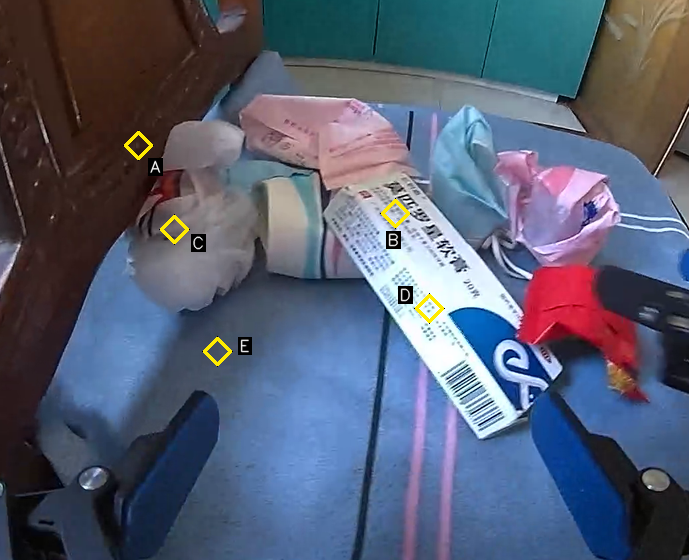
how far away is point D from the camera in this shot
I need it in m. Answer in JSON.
{"estimate_m": 0.176}
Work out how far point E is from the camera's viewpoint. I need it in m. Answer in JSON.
{"estimate_m": 0.199}
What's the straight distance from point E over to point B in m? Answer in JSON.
{"estimate_m": 0.112}
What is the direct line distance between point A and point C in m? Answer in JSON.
{"estimate_m": 0.049}
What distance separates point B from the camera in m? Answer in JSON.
{"estimate_m": 0.192}
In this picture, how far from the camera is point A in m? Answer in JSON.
{"estimate_m": 0.181}
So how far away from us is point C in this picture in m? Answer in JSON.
{"estimate_m": 0.184}
